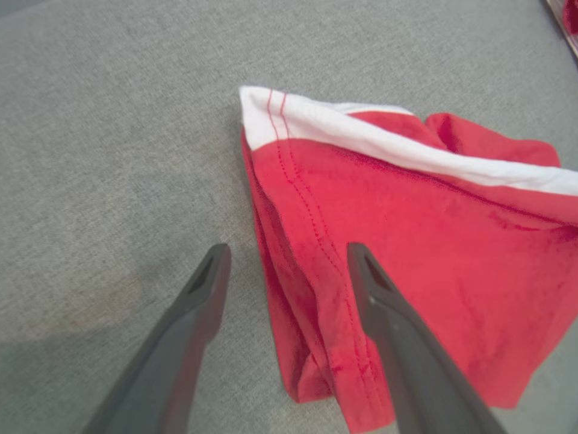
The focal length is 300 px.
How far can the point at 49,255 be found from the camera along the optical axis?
122mm

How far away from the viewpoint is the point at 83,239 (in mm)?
127

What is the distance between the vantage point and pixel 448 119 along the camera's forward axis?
0.184m

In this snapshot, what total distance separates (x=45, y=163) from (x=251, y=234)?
95mm

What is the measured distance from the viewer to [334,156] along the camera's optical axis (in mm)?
155

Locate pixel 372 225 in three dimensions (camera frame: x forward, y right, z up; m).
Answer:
(0.159, 0.046, -0.005)

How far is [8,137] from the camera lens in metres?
0.124

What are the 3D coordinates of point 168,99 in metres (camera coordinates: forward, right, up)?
(0.150, -0.059, 0.059)

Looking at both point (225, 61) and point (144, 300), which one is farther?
point (225, 61)

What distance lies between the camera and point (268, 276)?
0.149 m

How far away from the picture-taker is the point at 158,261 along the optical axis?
136 millimetres

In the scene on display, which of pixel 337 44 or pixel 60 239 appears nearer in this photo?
pixel 60 239

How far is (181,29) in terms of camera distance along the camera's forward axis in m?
0.158

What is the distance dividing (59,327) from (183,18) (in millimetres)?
160

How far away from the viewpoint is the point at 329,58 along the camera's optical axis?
182mm

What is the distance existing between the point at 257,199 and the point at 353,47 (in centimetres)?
12.1

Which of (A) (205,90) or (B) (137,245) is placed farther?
(A) (205,90)

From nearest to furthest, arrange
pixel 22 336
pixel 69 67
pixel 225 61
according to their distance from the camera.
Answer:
pixel 22 336 < pixel 69 67 < pixel 225 61

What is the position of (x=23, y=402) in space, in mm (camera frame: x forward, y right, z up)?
(110, -105, -73)

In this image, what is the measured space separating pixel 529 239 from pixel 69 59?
279 mm

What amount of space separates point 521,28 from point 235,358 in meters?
0.327

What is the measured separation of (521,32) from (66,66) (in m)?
0.320

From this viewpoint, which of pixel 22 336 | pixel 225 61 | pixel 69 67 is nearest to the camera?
pixel 22 336
